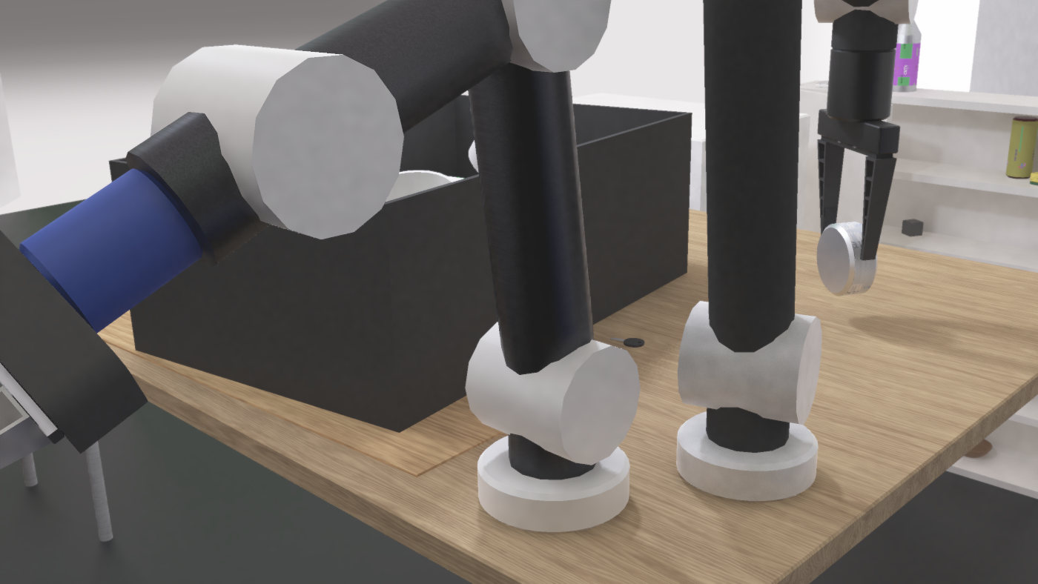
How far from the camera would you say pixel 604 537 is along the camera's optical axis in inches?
32.11

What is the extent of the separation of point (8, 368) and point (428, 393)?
56.7 centimetres

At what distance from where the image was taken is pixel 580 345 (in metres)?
0.803

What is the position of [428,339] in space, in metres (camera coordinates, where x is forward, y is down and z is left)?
(1.006, 0.045, 0.086)

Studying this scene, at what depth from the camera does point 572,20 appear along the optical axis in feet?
2.299

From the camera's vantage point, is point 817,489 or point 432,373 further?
point 432,373

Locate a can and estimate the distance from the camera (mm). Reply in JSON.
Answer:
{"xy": [844, 260], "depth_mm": 1210}

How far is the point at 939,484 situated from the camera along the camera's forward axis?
2.499m

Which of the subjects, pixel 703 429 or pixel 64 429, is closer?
pixel 64 429

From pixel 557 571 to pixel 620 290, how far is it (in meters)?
0.580

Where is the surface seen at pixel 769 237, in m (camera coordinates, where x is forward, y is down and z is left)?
(0.795, -0.041, -0.188)

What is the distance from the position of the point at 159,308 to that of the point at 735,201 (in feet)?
2.222

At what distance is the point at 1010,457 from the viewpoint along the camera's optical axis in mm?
2583

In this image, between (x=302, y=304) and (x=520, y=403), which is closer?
(x=520, y=403)

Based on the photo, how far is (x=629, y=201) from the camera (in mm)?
1289

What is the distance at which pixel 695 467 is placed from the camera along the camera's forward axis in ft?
2.872

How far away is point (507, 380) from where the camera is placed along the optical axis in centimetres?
81.7

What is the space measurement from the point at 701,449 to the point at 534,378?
0.564ft
